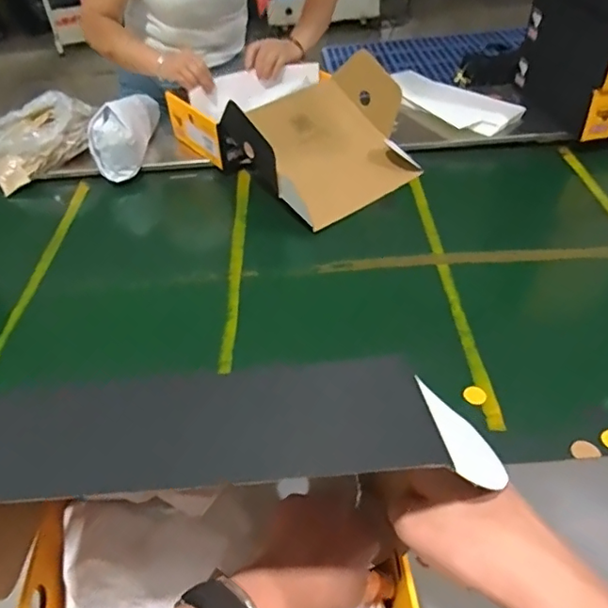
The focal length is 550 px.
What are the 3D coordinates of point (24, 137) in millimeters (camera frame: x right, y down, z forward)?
(-614, -364, 1197)

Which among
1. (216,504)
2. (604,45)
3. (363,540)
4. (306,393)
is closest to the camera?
(306,393)

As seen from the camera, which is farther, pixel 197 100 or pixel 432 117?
pixel 432 117

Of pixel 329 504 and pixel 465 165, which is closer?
pixel 329 504

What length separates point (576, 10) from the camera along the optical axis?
117.4 centimetres

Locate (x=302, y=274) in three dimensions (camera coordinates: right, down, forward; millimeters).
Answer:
(-2, -50, 928)

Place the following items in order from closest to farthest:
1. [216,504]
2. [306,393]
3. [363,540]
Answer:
[306,393] < [363,540] < [216,504]

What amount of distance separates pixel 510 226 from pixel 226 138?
2.166 feet

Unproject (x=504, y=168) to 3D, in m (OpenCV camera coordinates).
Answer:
(0.451, -0.307, 1.235)

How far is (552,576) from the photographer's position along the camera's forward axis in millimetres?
257

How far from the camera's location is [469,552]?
0.917 ft

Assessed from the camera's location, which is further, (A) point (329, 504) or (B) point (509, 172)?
(B) point (509, 172)

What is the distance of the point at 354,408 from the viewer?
345 mm

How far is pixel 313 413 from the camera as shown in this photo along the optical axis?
35.2 cm

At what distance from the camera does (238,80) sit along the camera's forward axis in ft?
3.913

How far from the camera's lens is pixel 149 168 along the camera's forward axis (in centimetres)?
119.3

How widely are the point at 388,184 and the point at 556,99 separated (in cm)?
51.2

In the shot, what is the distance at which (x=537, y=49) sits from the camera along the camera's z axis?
1262 millimetres

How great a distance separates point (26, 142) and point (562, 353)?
1.196m

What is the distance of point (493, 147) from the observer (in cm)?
122.7

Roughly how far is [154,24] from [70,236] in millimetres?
623

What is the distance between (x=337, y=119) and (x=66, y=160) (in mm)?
608

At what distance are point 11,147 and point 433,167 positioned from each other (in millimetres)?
945
